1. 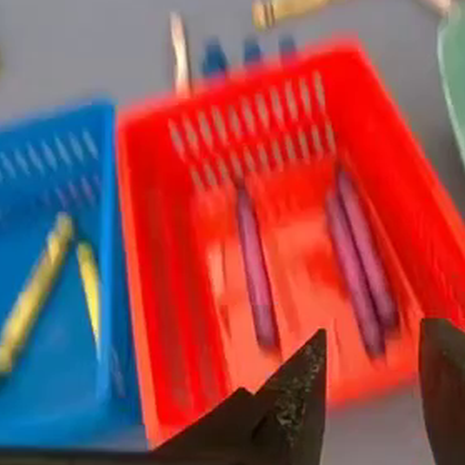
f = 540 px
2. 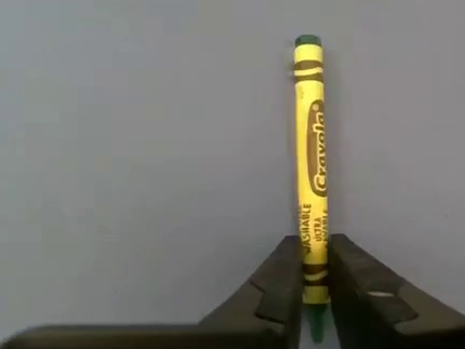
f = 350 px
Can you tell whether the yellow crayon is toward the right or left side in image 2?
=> Right.
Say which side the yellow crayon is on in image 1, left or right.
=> Left.
